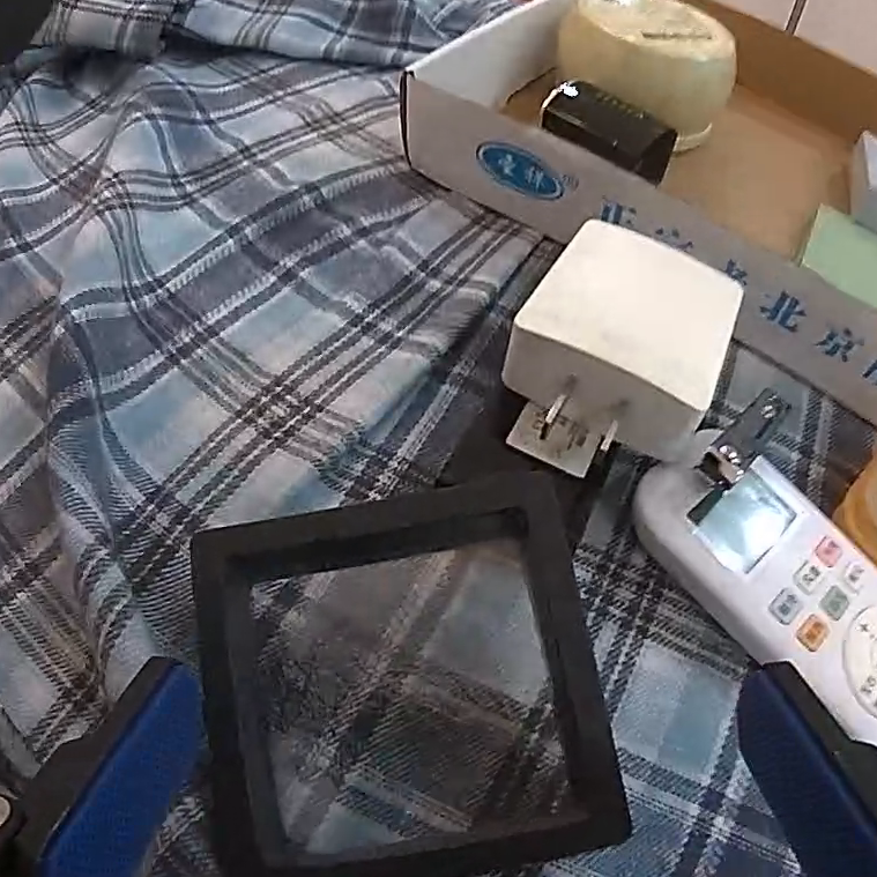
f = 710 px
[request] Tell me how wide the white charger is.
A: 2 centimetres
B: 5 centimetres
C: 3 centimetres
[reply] B
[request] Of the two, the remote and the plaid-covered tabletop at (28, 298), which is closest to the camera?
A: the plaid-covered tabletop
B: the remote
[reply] B
